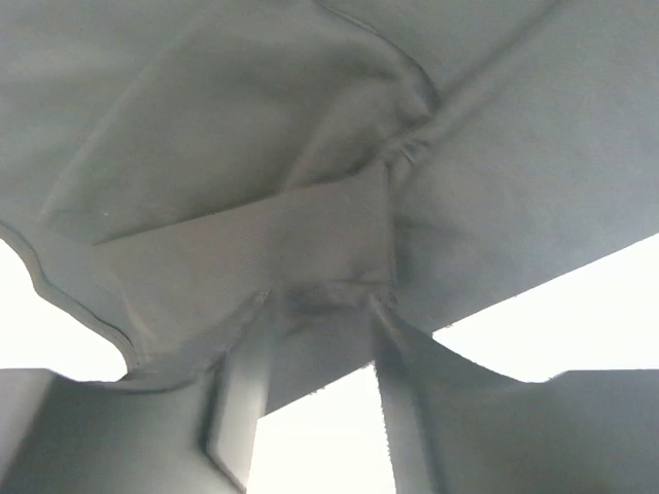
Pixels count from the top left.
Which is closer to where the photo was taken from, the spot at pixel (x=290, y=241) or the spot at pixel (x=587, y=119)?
The spot at pixel (x=587, y=119).
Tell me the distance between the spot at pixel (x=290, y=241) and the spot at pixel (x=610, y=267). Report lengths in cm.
13.7 cm.
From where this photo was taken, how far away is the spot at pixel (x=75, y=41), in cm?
16.6 cm.
